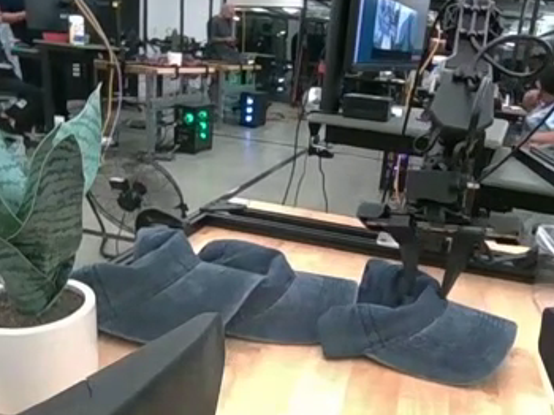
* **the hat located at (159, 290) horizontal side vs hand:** Left.
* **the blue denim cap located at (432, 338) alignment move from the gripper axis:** Right by 9.1 centimetres, then down by 21.3 centimetres.
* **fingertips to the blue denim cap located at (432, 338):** 42.0 centimetres.
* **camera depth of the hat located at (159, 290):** 50.7 centimetres.
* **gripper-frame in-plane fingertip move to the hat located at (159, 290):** Left by 18.1 centimetres, then down by 16.7 centimetres.
